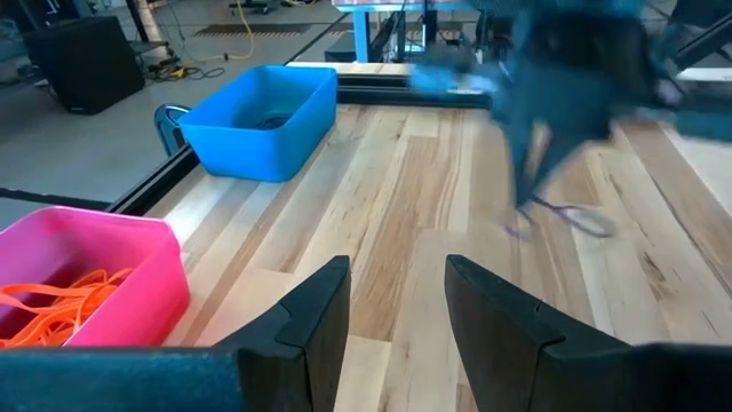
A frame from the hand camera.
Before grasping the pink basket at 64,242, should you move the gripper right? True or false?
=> False.
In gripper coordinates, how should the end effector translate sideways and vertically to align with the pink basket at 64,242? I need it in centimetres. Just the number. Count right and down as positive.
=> [-25, 7]
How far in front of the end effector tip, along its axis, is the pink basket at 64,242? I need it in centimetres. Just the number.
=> 17
